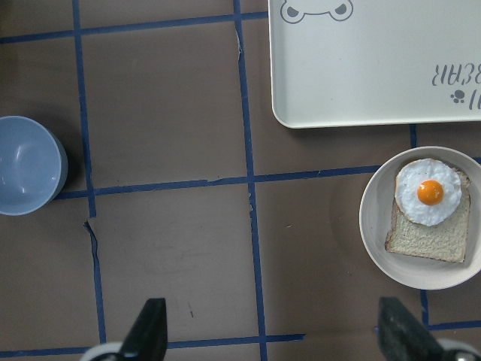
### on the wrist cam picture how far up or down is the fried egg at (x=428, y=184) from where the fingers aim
Up 1.8 centimeters.

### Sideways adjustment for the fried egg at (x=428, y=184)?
Right 23.8 centimeters.

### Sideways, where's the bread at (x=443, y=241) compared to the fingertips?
Right 26.8 centimeters.

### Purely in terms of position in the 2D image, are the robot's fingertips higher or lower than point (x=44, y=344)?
Higher.

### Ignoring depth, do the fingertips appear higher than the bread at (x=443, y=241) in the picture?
No.

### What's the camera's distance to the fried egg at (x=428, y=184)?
47.4 centimeters.

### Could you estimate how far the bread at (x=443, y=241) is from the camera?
48.9 centimeters.

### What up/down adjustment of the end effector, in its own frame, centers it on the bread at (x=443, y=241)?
Down 6.3 centimeters.

